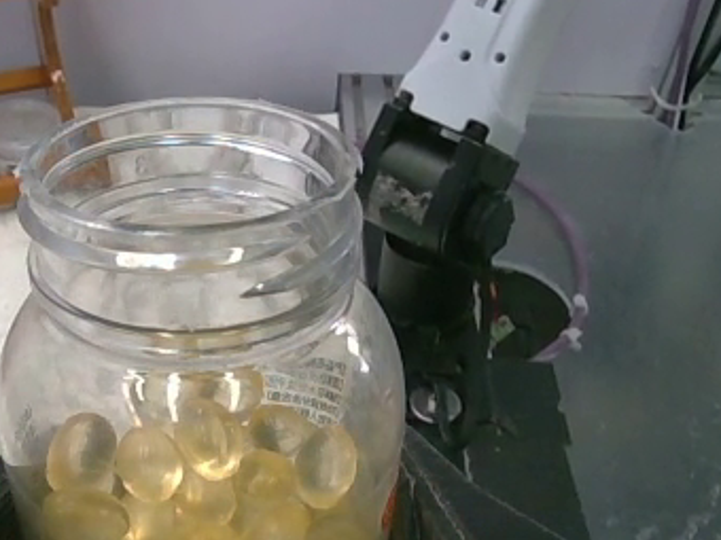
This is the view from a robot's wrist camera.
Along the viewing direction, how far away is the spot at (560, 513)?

459 mm.

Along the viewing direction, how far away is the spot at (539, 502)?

464 mm.

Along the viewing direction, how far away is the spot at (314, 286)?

92 mm.

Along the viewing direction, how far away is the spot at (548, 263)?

626 mm.

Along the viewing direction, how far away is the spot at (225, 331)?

88 mm.

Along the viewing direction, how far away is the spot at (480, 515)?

98 mm.

